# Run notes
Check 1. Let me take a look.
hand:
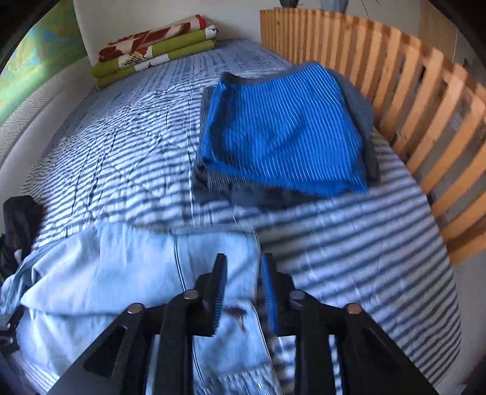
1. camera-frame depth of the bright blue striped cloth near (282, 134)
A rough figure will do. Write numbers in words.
Twenty-two centimetres
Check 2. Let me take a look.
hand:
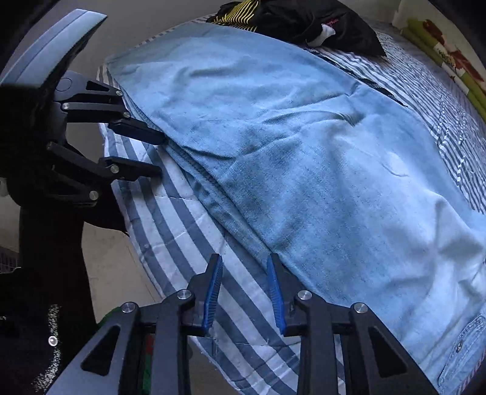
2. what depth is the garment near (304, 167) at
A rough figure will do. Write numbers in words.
Fourteen centimetres
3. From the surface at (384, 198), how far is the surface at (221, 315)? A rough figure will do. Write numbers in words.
Sixteen centimetres
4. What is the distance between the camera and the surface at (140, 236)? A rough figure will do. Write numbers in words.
Fourteen centimetres
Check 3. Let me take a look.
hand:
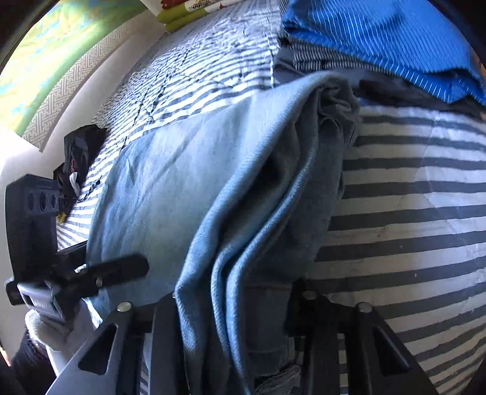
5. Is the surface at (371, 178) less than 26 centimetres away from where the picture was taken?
Yes
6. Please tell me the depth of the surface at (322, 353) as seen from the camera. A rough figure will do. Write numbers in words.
Five centimetres
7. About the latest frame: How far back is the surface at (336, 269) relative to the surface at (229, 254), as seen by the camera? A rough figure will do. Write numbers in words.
Four centimetres
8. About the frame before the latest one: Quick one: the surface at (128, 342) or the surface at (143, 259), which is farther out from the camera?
The surface at (143, 259)
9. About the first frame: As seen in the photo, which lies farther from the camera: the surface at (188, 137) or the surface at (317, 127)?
The surface at (188, 137)
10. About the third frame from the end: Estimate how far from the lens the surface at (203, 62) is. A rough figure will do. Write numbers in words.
Sixty-four centimetres
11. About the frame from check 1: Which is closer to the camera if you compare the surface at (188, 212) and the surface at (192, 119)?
The surface at (188, 212)
